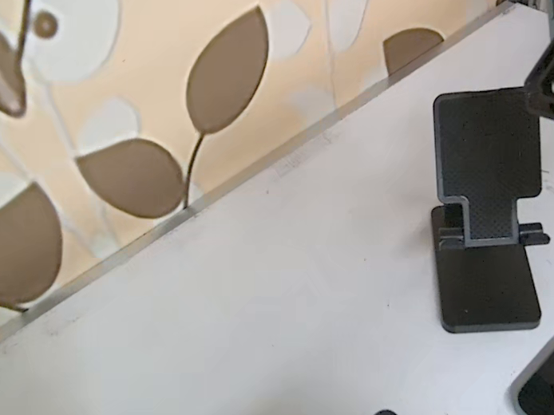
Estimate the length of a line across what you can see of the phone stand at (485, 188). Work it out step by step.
Real size ≈ 15.4 cm
Opposite edges: (476, 92), (499, 330)
Size in pixels = √((499 − 476)² + (330 − 92)²) = 239 px
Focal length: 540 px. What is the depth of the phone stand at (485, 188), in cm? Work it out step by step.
Distance = focal length × real size / size in pixels = 540 × 15.4 / 239 = 34.8 cm
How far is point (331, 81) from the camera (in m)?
0.581
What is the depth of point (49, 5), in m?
0.371
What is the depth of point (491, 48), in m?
0.620
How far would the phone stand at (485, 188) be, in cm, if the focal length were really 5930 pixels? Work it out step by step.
Distance = focal length × real size / size in pixels = 5930 × 15.4 / 239 = 382.1 cm
